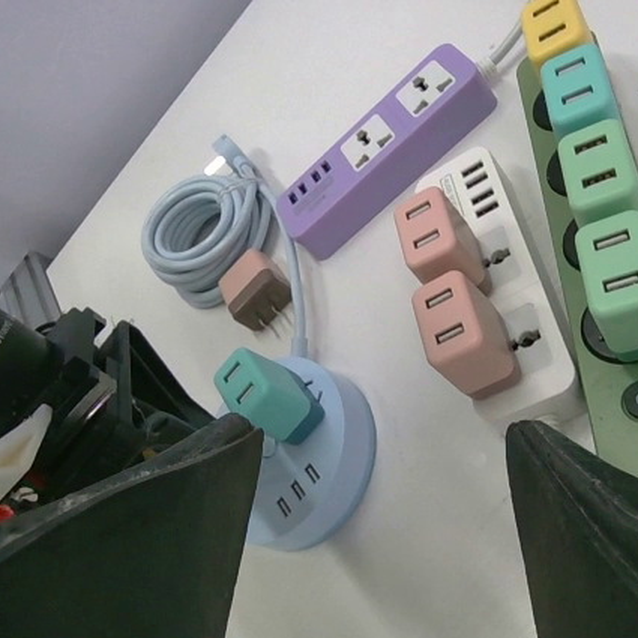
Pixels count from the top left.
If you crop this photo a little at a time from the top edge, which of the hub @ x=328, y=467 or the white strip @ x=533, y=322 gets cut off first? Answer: The white strip.
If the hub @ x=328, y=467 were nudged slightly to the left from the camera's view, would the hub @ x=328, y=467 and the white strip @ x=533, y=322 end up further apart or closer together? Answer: Further apart.
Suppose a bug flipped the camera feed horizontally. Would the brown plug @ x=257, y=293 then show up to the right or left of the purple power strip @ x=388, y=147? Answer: Right.
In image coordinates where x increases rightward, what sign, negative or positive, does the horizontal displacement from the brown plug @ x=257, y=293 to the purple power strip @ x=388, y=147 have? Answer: Positive.
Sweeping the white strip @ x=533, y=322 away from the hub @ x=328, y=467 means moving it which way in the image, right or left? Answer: Right.
